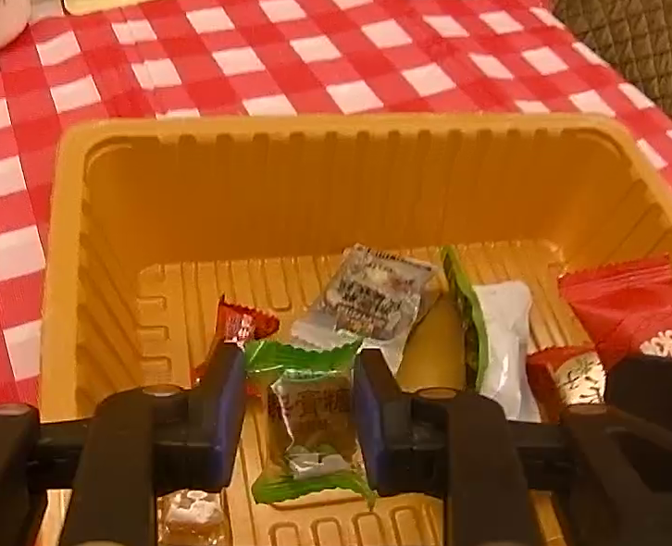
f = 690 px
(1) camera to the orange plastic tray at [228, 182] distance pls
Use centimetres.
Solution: Approximately 29.5 centimetres.
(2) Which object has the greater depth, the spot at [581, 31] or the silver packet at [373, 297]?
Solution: The spot at [581, 31].
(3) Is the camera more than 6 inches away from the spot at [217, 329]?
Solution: Yes.
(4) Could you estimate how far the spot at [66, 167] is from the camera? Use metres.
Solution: Approximately 0.254 metres.
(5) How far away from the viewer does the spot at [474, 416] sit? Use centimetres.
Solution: Approximately 9.8 centimetres.
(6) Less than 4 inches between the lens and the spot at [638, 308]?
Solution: No.
